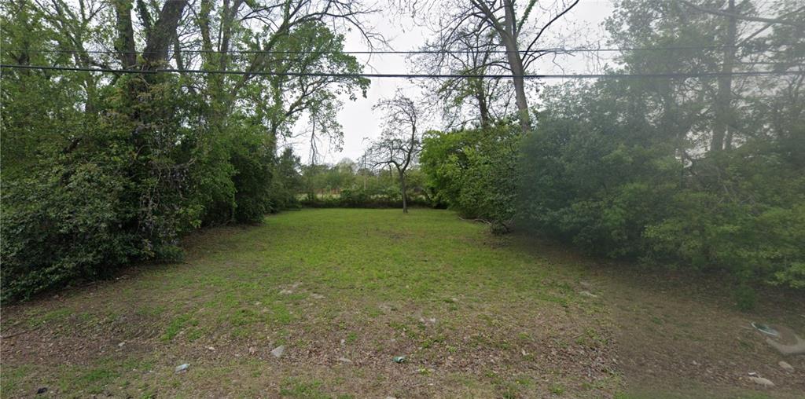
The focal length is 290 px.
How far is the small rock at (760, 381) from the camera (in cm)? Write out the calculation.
Edges: (748, 377), (775, 385)
True size: about 24.0 cm
Apparent size = sqrt((775 - 748)^2 + (385 - 377)^2) = 28 px
Distance from the camera = focal length * true size / apparent size = 290 * 24.0 / 28 = 248.6 cm
